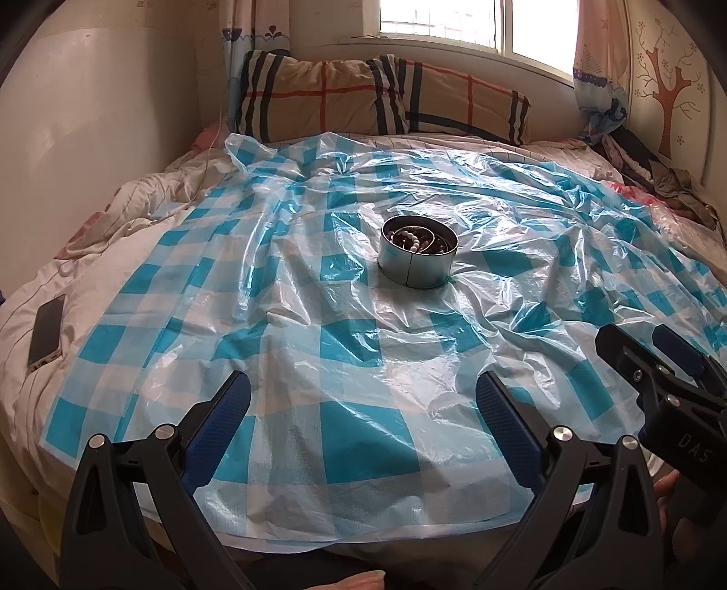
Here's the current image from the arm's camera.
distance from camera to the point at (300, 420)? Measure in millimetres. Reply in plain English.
Relative to the camera, the point at (300, 420) sits at a depth of 171 millimetres.
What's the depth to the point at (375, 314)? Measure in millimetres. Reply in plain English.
Seen from the camera, the point at (375, 314) lies at a depth of 285 millimetres.
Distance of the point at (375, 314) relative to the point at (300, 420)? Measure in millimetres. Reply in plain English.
Going straight from the point at (300, 420) to the point at (375, 314) covers 142 millimetres.
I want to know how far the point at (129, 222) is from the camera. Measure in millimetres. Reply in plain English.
Measured from the camera, the point at (129, 222) is 458 millimetres away.
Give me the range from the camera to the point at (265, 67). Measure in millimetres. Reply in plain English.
The point at (265, 67) lies at roughly 728 millimetres from the camera.
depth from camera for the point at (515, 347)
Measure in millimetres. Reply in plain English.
By my estimate, the point at (515, 347) is 245 millimetres from the camera.
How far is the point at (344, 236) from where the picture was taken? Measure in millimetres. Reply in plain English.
From where the picture was taken, the point at (344, 236) is about 386 millimetres away.
